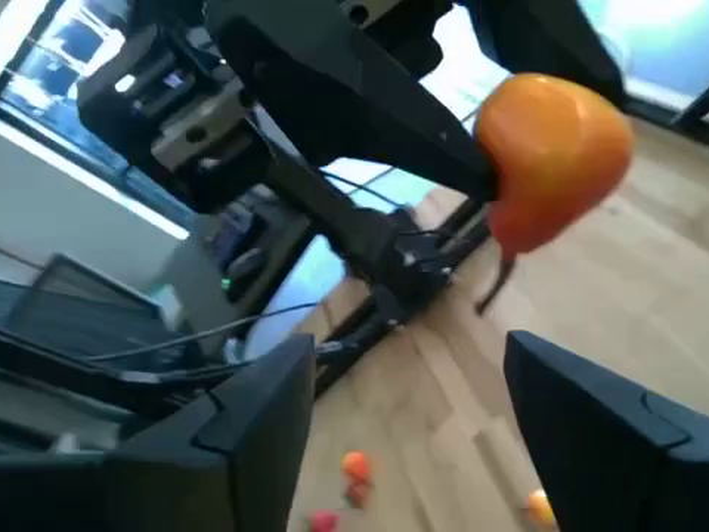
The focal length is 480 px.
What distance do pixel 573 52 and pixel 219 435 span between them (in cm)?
9.2

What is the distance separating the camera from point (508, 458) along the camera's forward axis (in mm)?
490

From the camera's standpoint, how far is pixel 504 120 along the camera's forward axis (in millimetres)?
88

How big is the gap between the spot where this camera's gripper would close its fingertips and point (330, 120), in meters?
0.071

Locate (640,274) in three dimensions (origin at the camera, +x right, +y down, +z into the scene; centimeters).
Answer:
(29.9, 0.8, 48.6)

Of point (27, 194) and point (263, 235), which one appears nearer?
point (263, 235)

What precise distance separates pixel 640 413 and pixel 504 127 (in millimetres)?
53

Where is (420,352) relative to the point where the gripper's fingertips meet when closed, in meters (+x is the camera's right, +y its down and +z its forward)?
(0.076, 0.100, 0.544)

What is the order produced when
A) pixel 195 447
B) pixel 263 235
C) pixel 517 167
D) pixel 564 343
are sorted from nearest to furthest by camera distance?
pixel 195 447
pixel 517 167
pixel 564 343
pixel 263 235

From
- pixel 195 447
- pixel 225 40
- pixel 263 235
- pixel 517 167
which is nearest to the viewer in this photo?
pixel 195 447

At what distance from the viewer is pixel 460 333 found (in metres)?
0.620

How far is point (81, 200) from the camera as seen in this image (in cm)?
335.8

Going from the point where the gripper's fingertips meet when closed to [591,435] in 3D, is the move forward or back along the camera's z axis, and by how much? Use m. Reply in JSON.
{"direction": "back", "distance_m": 0.038}

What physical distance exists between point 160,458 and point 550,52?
10.2 cm

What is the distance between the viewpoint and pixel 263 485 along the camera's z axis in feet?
0.232

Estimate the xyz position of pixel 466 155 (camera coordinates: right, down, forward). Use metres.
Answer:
(0.022, -0.022, 0.093)

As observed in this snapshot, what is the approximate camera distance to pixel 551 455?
84 millimetres

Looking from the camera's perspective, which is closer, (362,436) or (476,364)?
(476,364)

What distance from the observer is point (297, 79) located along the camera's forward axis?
4.81 inches

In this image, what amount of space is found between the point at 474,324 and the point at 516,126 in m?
0.549

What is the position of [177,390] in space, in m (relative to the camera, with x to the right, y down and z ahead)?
(-0.244, 0.173, 0.671)

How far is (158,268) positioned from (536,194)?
391.8cm

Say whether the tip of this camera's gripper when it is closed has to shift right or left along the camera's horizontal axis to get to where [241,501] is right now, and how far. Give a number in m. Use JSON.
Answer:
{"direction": "left", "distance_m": 0.029}

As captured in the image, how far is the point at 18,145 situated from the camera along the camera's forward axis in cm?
311.8

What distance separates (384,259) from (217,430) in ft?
1.929

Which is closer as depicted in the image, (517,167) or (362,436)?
(517,167)

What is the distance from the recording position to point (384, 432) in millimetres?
628
